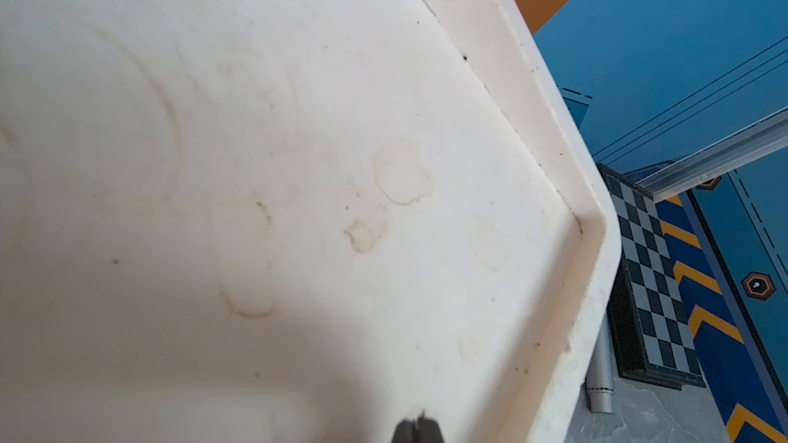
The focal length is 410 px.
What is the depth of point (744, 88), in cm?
56.6
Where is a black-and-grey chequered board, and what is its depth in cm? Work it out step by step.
Location: (671, 355)
Edge pixels: (629, 184), (675, 371)
Apparent span = √((675 - 629)² + (371 - 184)²) = 193 px
Real span ≈ 30.0 cm
Distance = focal length · real span / apparent span = 410 · 30.0 / 193 = 63.7 cm
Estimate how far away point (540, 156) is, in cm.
19.1
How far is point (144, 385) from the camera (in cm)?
8.3
